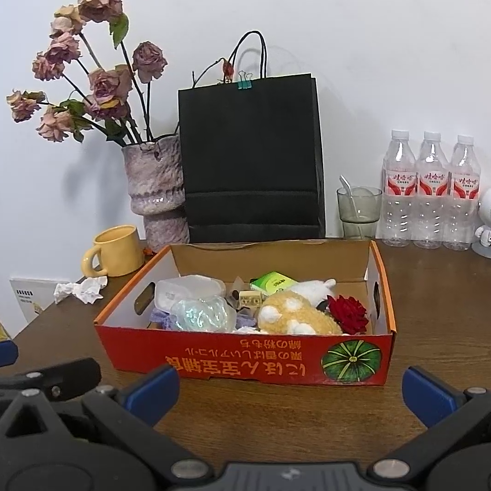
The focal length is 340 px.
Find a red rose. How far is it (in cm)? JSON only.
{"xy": [348, 312], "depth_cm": 38.5}
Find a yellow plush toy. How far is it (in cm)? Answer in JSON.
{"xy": [291, 316], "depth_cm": 37.4}
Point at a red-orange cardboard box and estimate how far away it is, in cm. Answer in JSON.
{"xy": [217, 356], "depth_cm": 33.9}
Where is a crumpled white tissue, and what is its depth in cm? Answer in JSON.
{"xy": [81, 288], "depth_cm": 54.5}
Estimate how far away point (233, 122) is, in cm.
53.6
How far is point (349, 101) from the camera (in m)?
0.573
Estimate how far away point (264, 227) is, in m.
0.611
